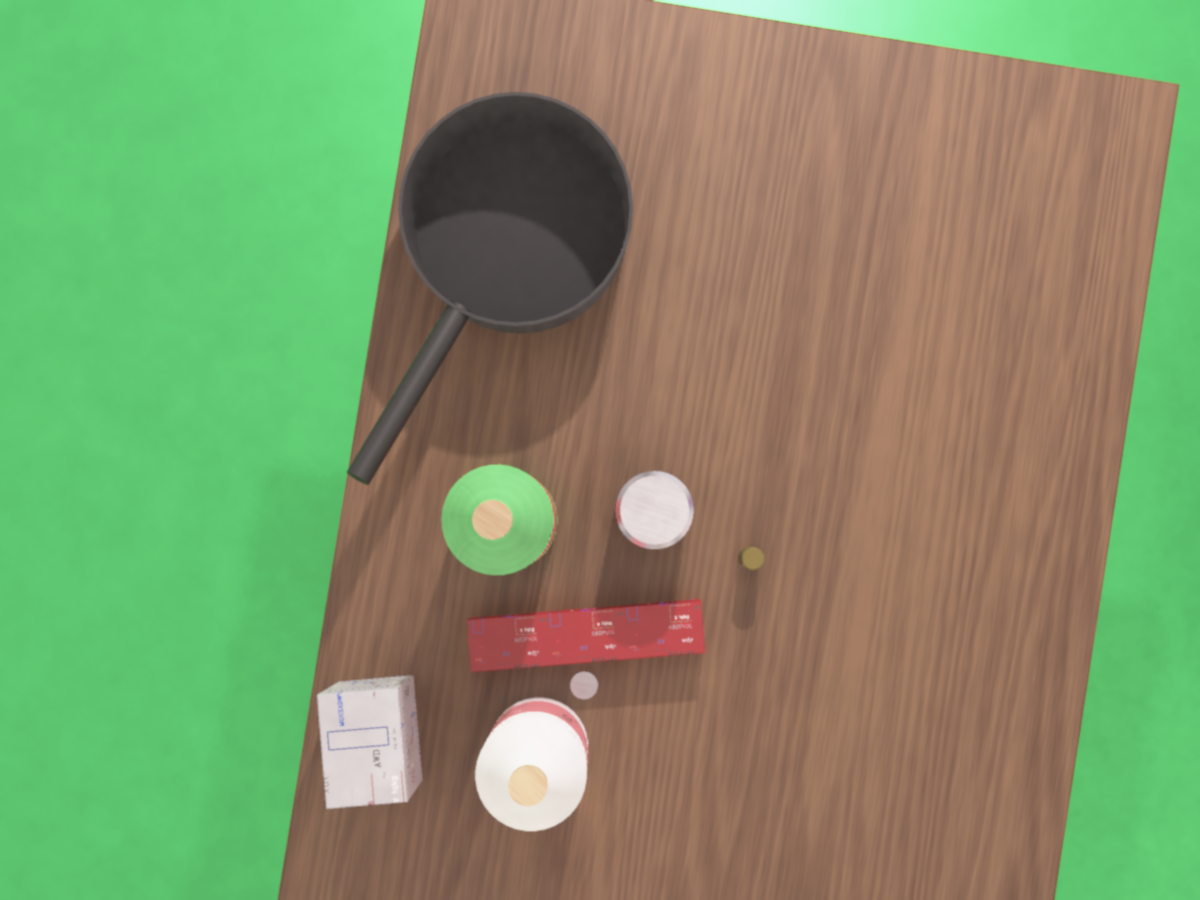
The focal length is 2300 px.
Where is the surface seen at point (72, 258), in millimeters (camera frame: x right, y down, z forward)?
(-661, -240, 2877)

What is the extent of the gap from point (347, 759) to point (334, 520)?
99.6 cm

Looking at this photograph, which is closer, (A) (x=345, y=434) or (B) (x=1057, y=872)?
(B) (x=1057, y=872)

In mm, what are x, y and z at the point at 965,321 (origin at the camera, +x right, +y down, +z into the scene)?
(329, -116, 2065)

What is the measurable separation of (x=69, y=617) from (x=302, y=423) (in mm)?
377

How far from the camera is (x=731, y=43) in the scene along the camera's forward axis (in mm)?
2073

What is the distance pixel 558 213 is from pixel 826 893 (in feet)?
2.15

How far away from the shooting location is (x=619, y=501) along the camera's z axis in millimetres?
1940

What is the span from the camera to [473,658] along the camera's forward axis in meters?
2.02

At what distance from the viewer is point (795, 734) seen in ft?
6.74

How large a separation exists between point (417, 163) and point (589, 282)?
0.19 metres

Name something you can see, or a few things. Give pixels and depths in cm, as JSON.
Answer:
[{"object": "coin", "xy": [584, 685], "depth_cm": 205.3}, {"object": "pot", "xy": [505, 230], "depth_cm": 206.4}]

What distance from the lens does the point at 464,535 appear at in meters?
1.79

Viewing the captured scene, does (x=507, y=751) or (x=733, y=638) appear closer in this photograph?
(x=507, y=751)

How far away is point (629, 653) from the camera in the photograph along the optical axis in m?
2.02

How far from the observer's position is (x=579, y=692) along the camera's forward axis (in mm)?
2053

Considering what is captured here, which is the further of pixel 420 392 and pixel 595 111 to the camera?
pixel 595 111

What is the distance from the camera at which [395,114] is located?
2883 mm
